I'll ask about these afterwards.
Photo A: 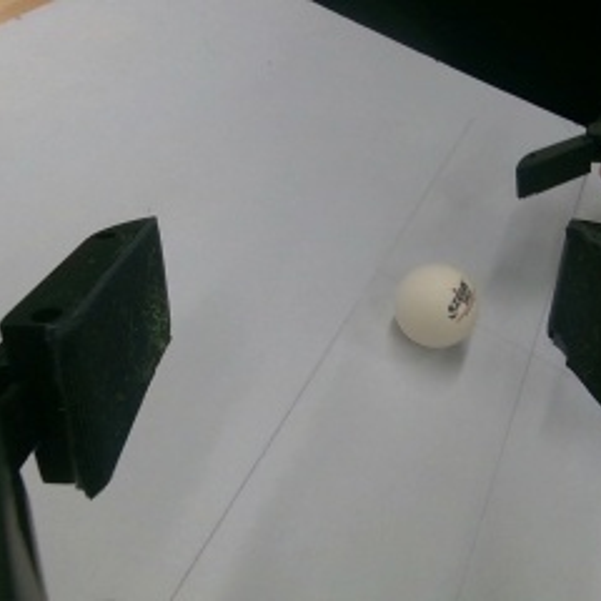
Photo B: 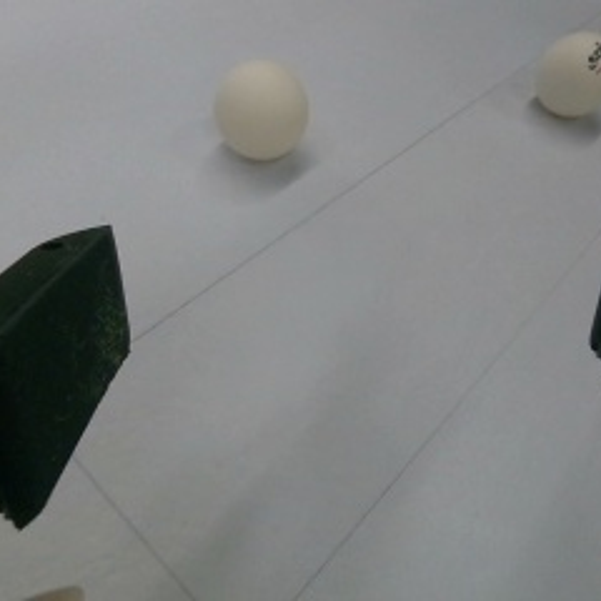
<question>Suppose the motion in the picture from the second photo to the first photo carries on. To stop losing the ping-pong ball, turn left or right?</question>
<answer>right</answer>
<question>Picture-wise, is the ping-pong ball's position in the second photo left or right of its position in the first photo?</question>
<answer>left</answer>
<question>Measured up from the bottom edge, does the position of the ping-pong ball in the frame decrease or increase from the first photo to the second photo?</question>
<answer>increase</answer>
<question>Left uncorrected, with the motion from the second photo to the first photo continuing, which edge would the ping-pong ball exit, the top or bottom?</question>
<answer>bottom</answer>
